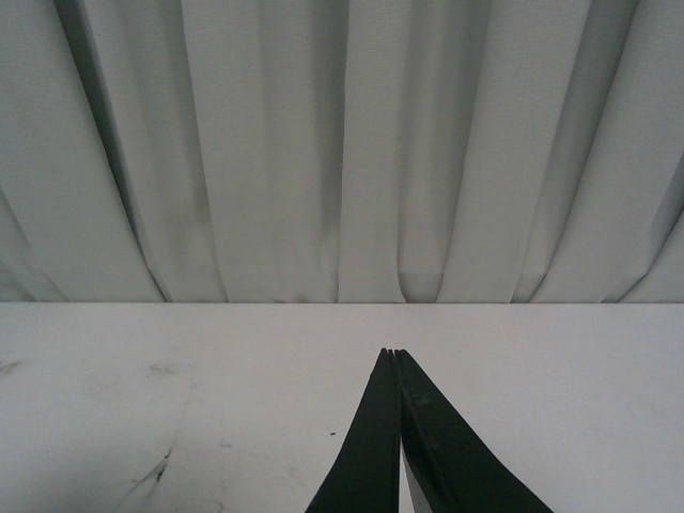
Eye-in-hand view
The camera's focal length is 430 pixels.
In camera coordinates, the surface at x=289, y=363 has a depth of 18.4 in.
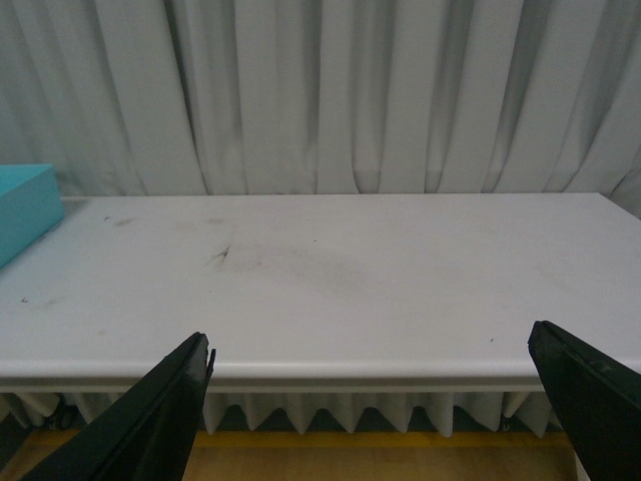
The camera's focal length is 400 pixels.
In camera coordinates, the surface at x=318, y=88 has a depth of 26.1 in.
